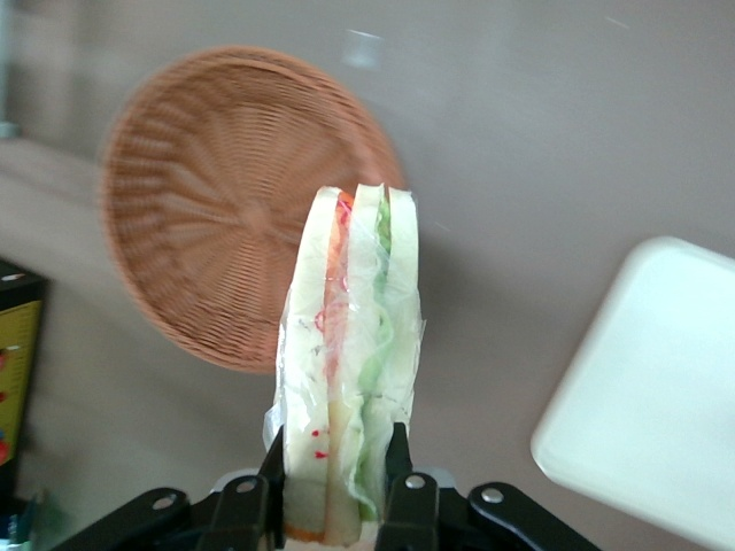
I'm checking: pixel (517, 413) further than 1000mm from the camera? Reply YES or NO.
NO

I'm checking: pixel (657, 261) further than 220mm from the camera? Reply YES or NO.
YES

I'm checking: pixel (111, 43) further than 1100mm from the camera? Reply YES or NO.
NO

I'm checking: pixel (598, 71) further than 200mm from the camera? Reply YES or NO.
YES

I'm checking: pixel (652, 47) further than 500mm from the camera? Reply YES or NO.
NO

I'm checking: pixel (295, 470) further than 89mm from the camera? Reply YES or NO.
YES

